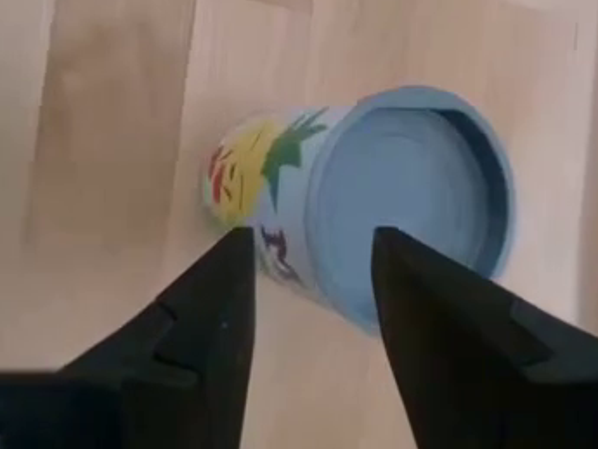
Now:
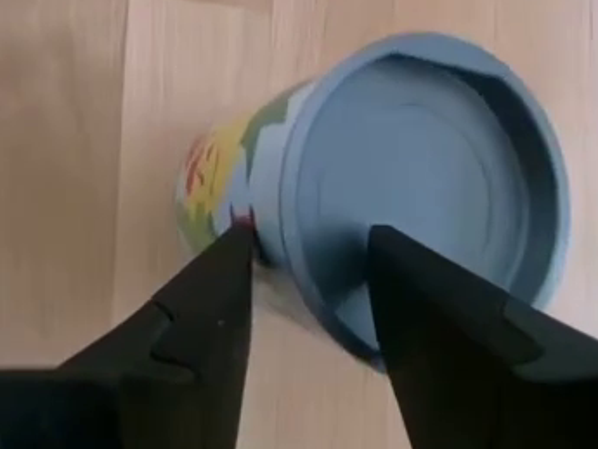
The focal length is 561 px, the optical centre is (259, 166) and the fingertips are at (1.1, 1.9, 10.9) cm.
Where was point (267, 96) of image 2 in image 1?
[294, 104]
